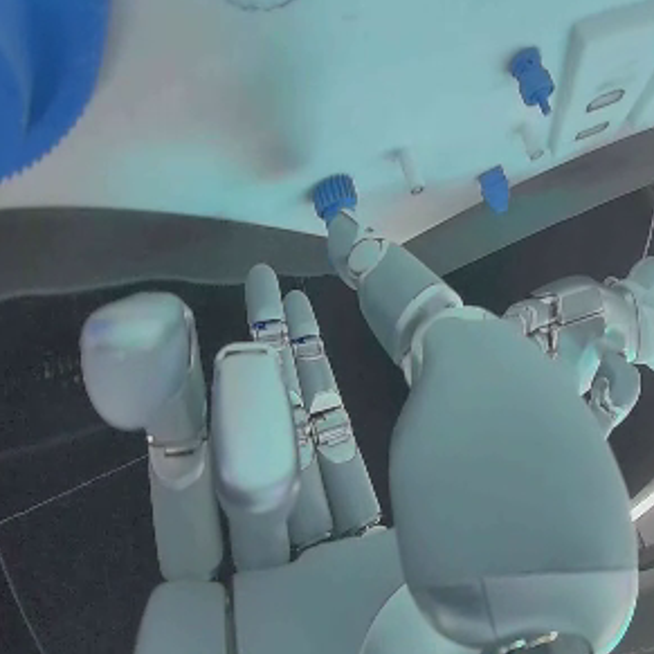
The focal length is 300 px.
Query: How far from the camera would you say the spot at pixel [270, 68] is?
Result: 0.08 m.
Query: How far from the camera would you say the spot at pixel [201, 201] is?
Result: 0.13 m.
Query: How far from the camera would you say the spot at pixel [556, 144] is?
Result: 0.15 m.
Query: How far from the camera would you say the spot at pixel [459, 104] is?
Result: 0.11 m.
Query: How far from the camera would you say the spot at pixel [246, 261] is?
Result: 0.21 m.
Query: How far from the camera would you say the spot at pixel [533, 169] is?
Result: 0.20 m.
